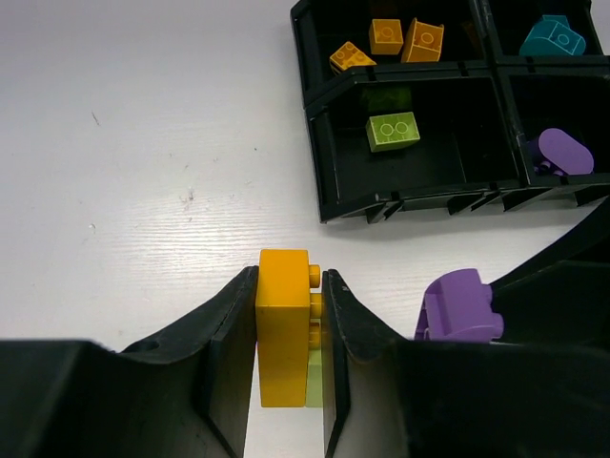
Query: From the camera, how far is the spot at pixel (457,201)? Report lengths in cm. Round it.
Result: approximately 36 cm
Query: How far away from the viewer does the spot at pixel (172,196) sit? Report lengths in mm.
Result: approximately 369 mm
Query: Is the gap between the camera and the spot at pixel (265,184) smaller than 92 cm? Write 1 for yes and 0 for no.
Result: 1
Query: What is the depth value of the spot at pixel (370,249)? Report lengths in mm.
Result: approximately 373 mm
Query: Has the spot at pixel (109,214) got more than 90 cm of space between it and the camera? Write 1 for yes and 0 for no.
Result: 0
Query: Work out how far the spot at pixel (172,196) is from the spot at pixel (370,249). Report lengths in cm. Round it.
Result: approximately 20 cm
